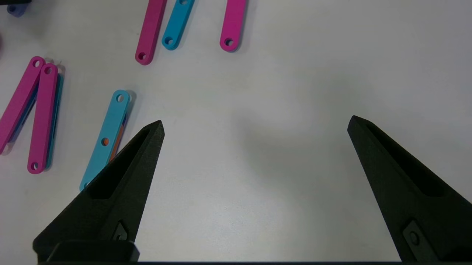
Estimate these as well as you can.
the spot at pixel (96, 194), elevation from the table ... 17.1 cm
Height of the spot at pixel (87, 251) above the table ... 18.8 cm
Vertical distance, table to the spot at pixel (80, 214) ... 17.9 cm
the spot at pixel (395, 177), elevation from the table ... 15.0 cm
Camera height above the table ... 24.4 cm
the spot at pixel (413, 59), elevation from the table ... 0.0 cm
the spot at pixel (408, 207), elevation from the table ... 15.5 cm
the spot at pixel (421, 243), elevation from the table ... 15.9 cm
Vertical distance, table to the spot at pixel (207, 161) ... 0.0 cm
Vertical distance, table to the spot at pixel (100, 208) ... 17.7 cm
